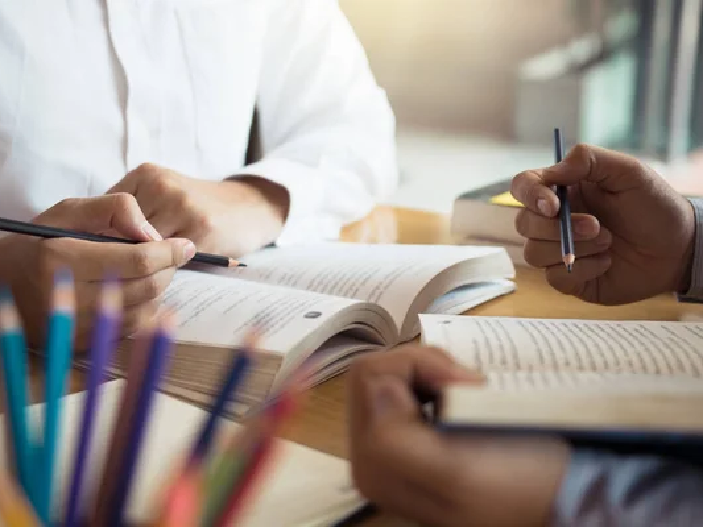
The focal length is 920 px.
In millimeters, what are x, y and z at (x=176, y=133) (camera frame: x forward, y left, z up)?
(1173, 224, 166)

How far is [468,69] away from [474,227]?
3545mm

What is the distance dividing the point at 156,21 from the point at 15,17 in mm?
189

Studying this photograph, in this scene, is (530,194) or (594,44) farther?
(594,44)

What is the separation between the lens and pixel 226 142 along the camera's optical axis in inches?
48.8

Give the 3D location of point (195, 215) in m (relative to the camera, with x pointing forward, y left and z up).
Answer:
(0.98, 0.17, 0.05)

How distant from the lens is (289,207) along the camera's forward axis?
1.11 m

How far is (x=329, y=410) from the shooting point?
0.67 metres

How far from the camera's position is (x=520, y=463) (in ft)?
1.41

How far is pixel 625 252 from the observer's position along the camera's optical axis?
92 centimetres

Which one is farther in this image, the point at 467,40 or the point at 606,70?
the point at 467,40

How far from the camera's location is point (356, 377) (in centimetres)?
48

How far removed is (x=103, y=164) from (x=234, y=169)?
243 mm

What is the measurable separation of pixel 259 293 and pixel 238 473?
0.47 metres

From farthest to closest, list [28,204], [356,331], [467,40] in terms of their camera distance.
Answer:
[467,40] → [28,204] → [356,331]

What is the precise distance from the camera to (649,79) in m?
3.69

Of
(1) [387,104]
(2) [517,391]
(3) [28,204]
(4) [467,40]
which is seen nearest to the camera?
(2) [517,391]

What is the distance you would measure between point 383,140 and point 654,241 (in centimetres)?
54

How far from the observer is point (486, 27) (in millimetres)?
4470

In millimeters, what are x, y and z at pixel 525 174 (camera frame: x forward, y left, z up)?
(890, -169, 87)

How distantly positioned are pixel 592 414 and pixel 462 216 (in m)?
0.73

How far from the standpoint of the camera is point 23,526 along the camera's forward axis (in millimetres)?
313

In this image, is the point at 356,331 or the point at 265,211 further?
the point at 265,211
